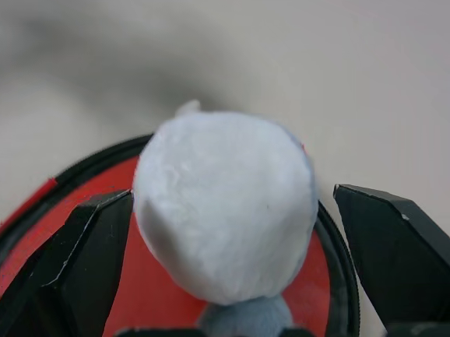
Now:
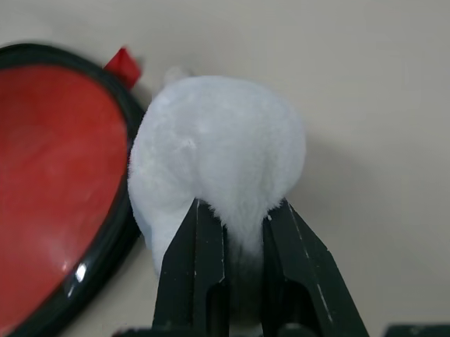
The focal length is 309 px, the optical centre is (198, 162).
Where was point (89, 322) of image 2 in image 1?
out of view
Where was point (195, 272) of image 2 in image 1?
on the gripper
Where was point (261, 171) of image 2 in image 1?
moved
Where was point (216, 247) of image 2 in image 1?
on the gripper
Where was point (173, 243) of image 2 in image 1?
on the gripper
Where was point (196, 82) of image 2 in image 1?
moved
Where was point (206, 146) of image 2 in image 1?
moved
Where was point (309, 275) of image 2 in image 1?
on the gripper
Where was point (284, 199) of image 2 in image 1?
on the gripper
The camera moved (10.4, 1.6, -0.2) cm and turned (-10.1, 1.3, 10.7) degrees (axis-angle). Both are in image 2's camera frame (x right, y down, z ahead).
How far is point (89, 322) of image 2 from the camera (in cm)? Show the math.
Same point in image 1: out of view, so can't triangulate
Depth by eye ≈ 15.3 cm
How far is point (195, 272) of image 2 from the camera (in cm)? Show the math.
Same point in image 1: it moves with the camera, so can't triangulate
Depth by eye ≈ 6.2 cm
